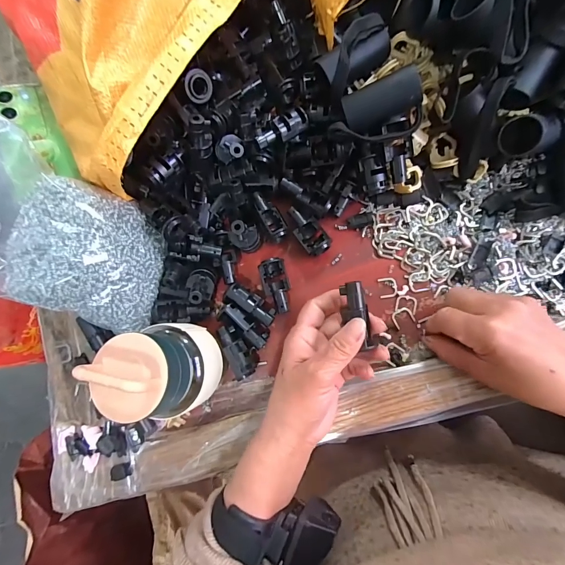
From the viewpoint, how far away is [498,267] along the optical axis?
0.961 ft

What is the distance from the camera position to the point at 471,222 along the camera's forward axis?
30.0 centimetres

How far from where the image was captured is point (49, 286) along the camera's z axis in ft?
0.824

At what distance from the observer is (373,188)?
297 mm

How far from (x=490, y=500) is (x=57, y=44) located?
20.41 inches

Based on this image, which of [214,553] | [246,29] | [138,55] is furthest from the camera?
[246,29]

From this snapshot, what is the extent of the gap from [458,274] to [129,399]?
29.4 cm

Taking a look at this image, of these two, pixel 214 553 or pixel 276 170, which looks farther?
pixel 276 170

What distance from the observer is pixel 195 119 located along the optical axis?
0.268 meters

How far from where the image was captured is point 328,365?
8.92 inches

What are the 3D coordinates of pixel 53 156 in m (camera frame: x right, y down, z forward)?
(-0.235, -0.129, 0.322)

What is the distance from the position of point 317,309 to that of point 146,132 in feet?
0.712

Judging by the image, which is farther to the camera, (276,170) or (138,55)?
(276,170)

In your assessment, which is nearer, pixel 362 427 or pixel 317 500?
pixel 317 500

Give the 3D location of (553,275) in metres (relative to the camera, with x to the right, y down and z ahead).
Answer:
(0.236, -0.006, 0.283)

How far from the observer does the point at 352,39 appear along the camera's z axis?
256mm

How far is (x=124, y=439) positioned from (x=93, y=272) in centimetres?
16.8

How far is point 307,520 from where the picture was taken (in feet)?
0.773

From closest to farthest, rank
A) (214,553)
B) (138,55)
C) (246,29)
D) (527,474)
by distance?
1. (214,553)
2. (138,55)
3. (527,474)
4. (246,29)

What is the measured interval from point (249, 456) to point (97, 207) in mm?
233

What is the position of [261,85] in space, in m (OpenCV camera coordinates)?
(-0.021, -0.196, 0.319)

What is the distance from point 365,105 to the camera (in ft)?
0.873

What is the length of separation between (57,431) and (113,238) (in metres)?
0.213
